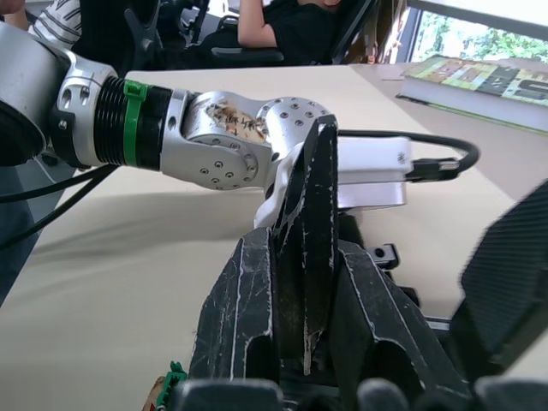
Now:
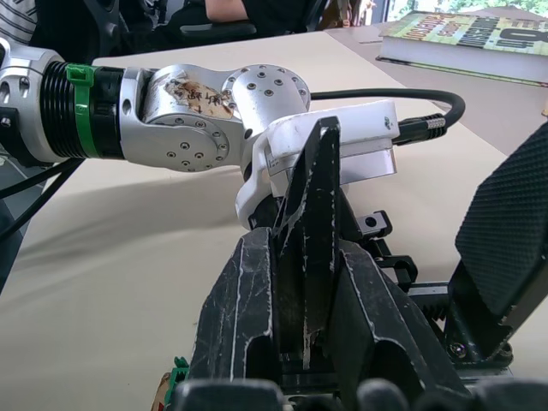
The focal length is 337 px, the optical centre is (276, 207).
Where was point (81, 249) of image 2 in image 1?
[98, 250]
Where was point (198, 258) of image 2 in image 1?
[207, 271]
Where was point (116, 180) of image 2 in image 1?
[138, 188]
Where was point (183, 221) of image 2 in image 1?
[197, 234]
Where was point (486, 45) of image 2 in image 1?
[505, 94]
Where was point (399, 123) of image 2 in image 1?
[414, 161]
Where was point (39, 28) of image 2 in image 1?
[81, 40]
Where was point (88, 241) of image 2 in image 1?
[105, 243]
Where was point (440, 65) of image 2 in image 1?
[459, 108]
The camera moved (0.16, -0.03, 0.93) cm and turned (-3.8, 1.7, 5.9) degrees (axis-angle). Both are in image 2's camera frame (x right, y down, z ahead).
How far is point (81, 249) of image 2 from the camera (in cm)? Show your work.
In image 1: (98, 250)
Lens distortion: small
With the camera's turn undone = (98, 250) rotated by (3.8, -1.7, -5.9) degrees = (91, 247)
Shift in x = 91 − 81 = 10 px
Pixels from centre = 91 − 276 = -185 px
Depth = (focal length × move right − pixels from centre × move ahead) ÷ shift = (337 × 0.16 − (-185) × 0.93) ÷ 10 = (53.92 − (-172.05)) ÷ 10 = 225.97 ÷ 10 = 22.6 cm
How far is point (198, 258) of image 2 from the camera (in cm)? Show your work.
In image 1: (207, 271)
Lens distortion: small
With the camera's turn undone = (207, 271) rotated by (3.8, -1.7, -5.9) degrees = (203, 256)
Shift in x = 203 − 198 = 5 px, too small to triangulate
Depth by eye ≈ 21.8 cm
